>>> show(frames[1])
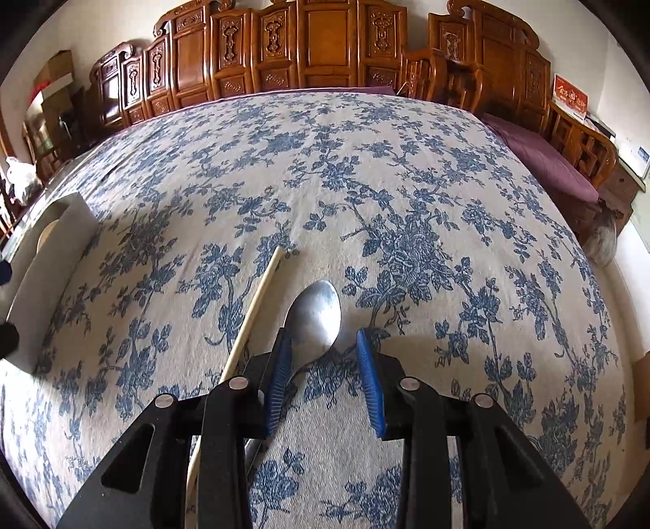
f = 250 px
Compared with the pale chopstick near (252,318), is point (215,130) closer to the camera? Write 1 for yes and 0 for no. 0
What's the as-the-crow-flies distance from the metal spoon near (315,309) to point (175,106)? 58.6 inches
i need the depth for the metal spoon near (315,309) 5.1 inches
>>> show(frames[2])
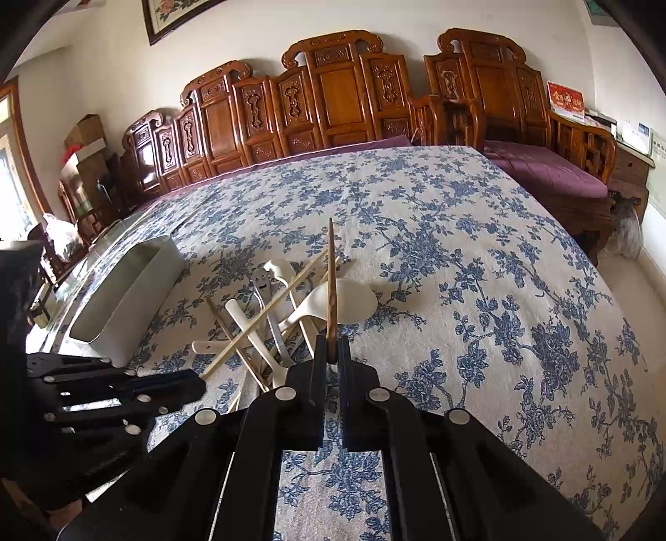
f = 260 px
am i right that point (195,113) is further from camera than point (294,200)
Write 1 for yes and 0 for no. 1
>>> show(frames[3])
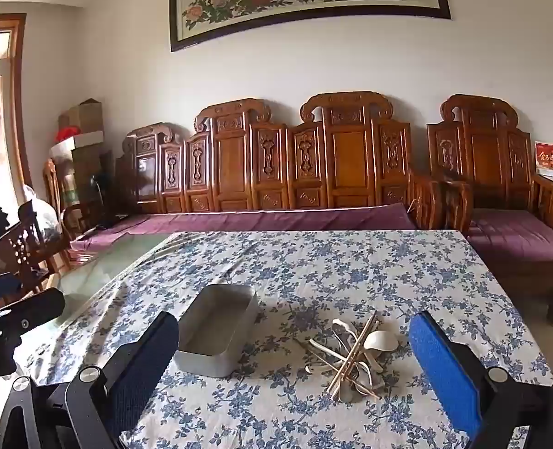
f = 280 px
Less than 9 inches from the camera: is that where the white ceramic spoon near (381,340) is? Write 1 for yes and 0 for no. 0
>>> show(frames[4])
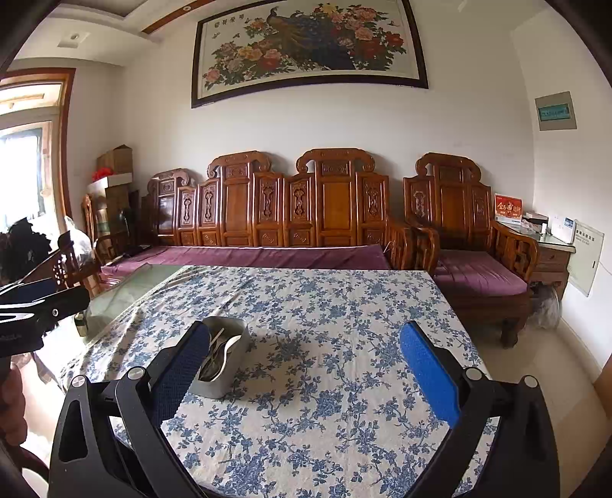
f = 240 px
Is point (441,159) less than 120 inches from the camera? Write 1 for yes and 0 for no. 1
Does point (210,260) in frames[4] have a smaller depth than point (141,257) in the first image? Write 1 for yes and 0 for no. 0
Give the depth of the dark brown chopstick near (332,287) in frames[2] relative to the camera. 6.1 inches
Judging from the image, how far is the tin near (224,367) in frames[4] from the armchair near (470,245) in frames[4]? 64.4 inches
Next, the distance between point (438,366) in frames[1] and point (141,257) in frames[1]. 9.1 inches
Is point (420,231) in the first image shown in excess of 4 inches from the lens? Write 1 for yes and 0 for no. 1
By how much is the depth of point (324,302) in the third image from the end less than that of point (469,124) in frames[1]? 5.6 inches
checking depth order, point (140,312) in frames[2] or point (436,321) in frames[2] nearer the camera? point (436,321) in frames[2]
